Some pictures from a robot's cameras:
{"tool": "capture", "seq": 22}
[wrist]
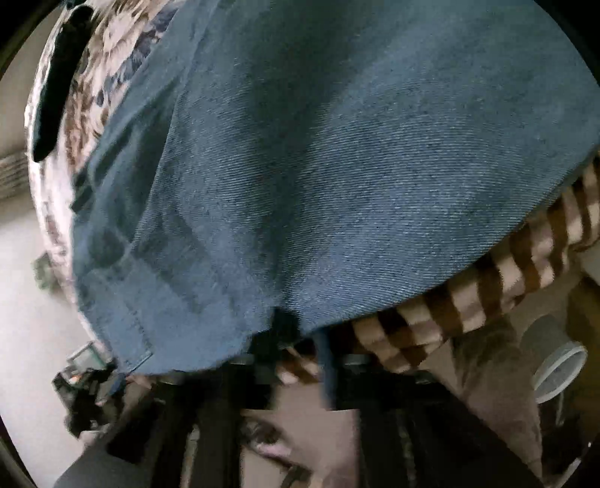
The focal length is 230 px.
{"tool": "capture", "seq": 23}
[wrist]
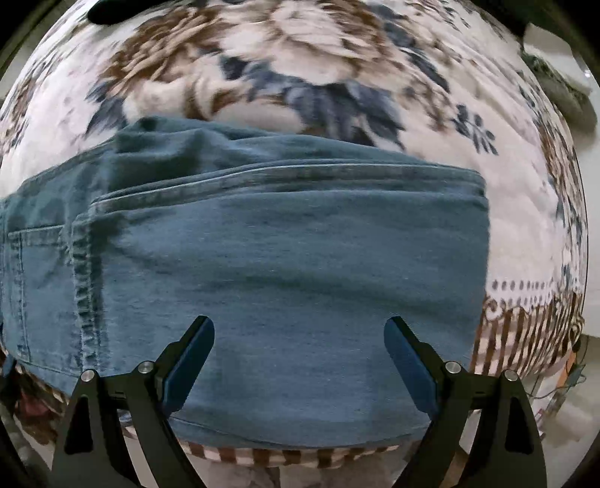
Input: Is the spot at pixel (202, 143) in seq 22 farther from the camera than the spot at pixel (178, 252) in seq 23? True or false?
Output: False
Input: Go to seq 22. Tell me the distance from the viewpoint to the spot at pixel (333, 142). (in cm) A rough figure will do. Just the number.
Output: 7
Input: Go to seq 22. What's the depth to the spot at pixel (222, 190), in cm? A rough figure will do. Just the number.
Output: 8
